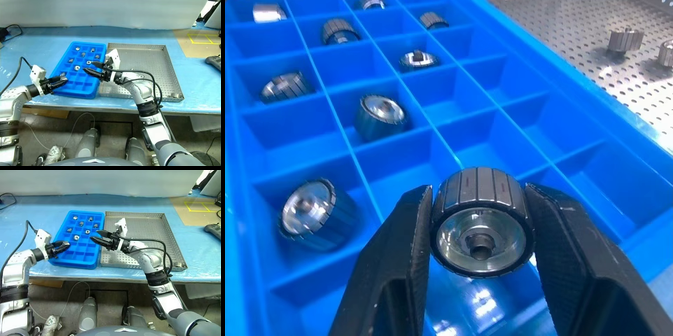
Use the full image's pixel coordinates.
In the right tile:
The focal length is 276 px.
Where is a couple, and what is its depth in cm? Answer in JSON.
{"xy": [622, 38], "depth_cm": 33.7}
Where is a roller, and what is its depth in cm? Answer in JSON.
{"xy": [482, 233], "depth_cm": 8.5}
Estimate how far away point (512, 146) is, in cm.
18.7
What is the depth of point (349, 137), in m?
0.200
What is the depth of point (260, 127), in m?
0.172
